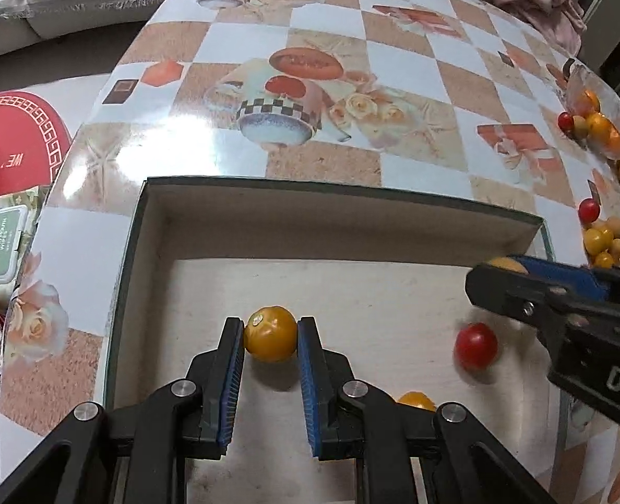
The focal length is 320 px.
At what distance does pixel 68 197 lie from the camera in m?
0.145

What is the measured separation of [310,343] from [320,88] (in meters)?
0.170

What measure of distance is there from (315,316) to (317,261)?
2.6cm

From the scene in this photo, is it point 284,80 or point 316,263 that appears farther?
point 284,80

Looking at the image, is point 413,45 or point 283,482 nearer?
point 283,482

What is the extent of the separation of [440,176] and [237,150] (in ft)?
0.413

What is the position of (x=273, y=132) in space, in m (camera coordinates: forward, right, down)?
(0.180, -0.020, -0.070)

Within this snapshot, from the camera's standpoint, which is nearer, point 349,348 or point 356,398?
point 356,398

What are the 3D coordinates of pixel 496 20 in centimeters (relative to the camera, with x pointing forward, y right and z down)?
(31.3, 28.1, -32.2)

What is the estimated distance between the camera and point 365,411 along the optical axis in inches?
2.90

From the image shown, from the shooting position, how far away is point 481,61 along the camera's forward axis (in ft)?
0.844

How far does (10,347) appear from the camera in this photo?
4.38 inches

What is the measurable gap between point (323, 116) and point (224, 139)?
0.064 meters

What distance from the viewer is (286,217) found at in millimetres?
150

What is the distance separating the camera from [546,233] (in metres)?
0.147

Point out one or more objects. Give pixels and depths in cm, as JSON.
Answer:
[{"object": "checkered table", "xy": [372, 45], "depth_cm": 23.0}, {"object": "yellow tomato", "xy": [271, 341], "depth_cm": 11.6}, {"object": "open box", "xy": [142, 252], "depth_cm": 12.1}]

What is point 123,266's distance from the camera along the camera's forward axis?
10.7cm

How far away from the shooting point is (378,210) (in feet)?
0.483
